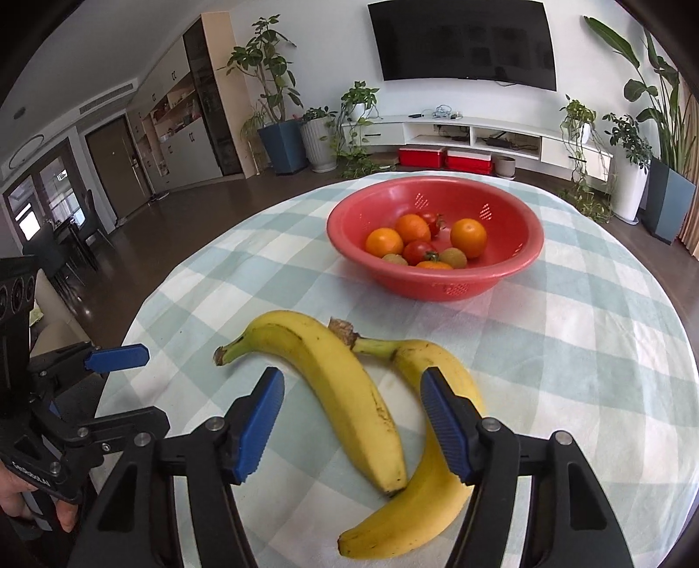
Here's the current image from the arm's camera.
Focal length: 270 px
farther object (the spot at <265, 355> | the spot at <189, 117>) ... the spot at <189, 117>
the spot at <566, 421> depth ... 0.12 meters
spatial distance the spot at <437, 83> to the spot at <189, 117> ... 3.16 meters
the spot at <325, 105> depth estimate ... 1.92 meters
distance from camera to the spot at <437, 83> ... 1.43 meters
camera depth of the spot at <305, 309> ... 0.24 meters
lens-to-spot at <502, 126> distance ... 1.25 meters
